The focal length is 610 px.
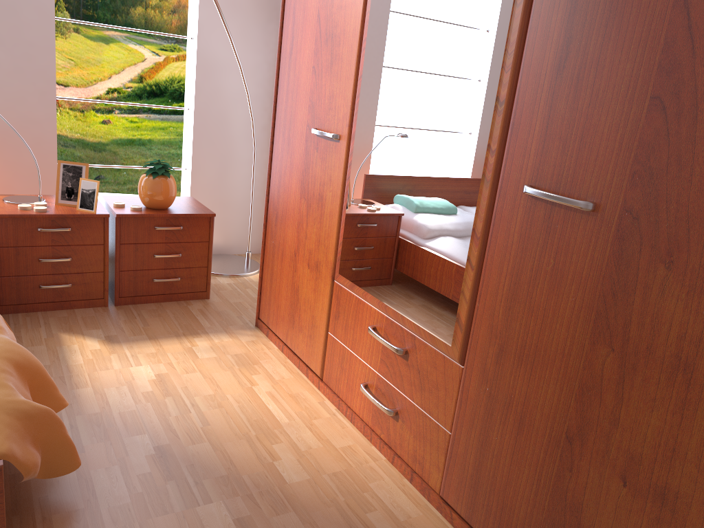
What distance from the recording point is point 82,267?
2.62 m

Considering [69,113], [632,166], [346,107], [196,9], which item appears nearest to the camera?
[632,166]

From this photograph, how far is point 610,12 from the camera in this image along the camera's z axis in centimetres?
114

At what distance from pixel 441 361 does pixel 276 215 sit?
111cm

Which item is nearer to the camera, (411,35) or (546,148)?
(546,148)

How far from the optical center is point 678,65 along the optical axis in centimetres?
104

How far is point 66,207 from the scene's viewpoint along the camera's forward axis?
261 centimetres

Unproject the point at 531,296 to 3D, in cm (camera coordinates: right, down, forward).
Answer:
(39, 7, 134)

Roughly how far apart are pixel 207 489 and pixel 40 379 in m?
0.53

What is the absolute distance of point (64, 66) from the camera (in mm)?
4719

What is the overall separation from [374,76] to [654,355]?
1.13 meters

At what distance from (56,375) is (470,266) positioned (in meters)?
1.49

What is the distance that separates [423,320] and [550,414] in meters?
0.46

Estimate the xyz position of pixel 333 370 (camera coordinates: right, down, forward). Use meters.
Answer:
(-0.06, 0.37, 2.14)

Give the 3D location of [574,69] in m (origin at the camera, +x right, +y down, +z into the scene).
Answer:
(0.44, -0.39, 1.22)

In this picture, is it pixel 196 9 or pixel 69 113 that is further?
pixel 69 113

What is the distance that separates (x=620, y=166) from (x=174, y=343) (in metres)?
1.86

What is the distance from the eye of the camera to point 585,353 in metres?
1.22

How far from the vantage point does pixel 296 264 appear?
92.0 inches

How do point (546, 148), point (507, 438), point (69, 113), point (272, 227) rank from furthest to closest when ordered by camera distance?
point (69, 113) → point (272, 227) → point (507, 438) → point (546, 148)

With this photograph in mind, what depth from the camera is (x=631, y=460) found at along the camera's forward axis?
1145 millimetres

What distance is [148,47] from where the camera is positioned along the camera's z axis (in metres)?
4.86

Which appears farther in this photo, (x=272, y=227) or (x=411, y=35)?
(x=272, y=227)
